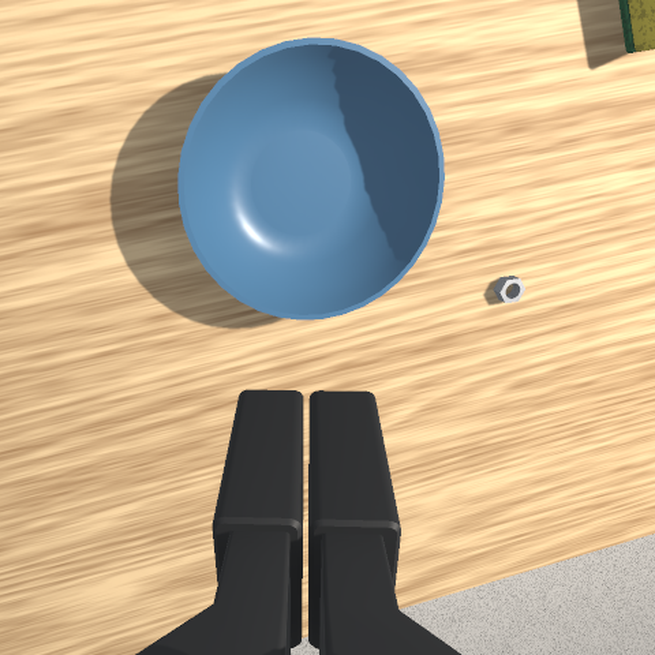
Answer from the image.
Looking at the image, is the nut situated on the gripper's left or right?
right

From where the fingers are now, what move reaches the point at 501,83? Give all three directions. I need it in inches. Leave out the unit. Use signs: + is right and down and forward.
(4.5, -1.7, 11.4)

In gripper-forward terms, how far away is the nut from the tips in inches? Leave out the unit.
11.0

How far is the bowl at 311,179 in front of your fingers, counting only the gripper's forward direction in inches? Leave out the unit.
10.0

